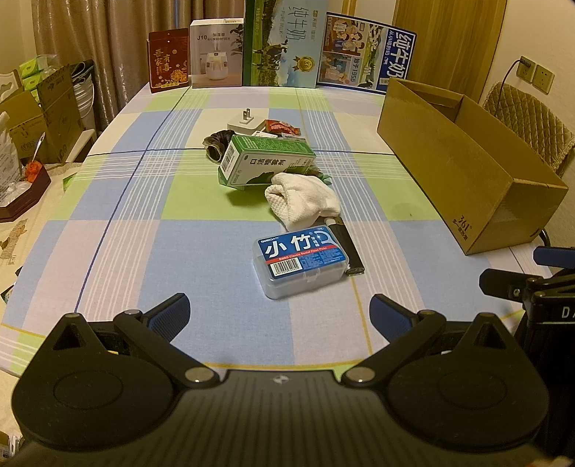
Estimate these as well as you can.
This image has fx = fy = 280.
In this picture, how far from the camera is the surface at (118, 100) in inches? Round it. Digits only.
53
What is the distance between the camera and the surface at (141, 153) in inches? Round it. Digits only.
16
Distance of the surface at (150, 278) from the lens in inches? Round it. Digits only.
10
please estimate depth for the surface at (474, 98)
Answer in inches. Round it. Digits only.
34
